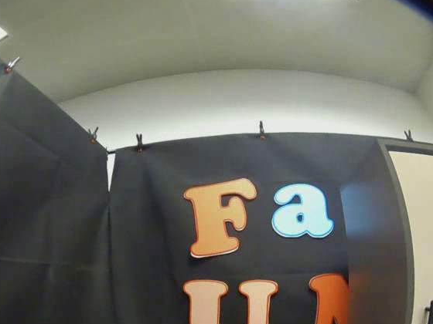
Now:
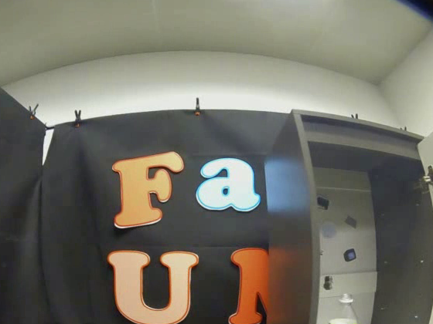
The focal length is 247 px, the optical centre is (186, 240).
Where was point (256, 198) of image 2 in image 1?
[329, 224]
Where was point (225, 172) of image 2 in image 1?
[298, 198]
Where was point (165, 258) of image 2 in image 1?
[243, 287]
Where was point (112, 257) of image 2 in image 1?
[188, 286]
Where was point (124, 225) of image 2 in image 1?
[201, 254]
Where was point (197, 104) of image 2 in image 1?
[261, 127]
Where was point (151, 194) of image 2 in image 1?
[226, 222]
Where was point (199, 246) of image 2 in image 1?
[276, 274]
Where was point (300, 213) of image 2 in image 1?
[390, 246]
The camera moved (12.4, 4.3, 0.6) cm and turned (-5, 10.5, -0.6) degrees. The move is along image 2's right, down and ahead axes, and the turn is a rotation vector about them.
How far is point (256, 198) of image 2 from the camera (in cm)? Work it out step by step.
Match in image 1: (329, 224)
Lens distortion: too large to triangulate
Depth ≈ 92.3 cm
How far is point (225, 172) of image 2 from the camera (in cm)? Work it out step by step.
Match in image 1: (298, 198)
Lens distortion: too large to triangulate
Depth ≈ 95.2 cm
